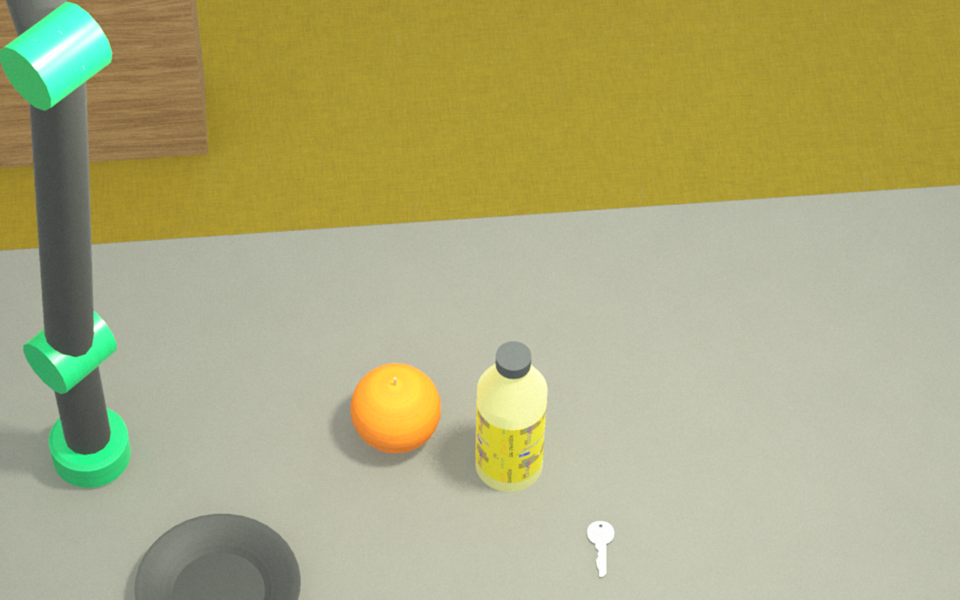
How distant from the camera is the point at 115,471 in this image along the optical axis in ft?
7.32

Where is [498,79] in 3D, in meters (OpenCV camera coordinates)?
(0.027, -0.323, 3.708)

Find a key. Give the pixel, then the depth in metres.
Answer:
(601, 542), 2.207 metres

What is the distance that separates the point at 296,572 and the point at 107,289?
36.5 centimetres

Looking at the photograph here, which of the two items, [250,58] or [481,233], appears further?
[250,58]

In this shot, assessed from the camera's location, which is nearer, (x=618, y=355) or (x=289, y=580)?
(x=289, y=580)

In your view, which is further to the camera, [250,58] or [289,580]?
[250,58]

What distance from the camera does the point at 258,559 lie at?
7.180ft

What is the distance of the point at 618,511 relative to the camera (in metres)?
2.23

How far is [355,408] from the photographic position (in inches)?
87.73

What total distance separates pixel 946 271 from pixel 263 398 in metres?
0.65

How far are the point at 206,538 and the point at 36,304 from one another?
1.019ft

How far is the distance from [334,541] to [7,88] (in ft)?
4.73

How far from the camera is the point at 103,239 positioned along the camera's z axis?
11.559 ft

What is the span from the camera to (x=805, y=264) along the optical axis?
2.40 m

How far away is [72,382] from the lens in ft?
6.90

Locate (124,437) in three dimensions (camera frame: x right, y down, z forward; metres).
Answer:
(-0.312, 0.121, 2.229)

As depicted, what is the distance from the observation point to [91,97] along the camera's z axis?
348.9cm
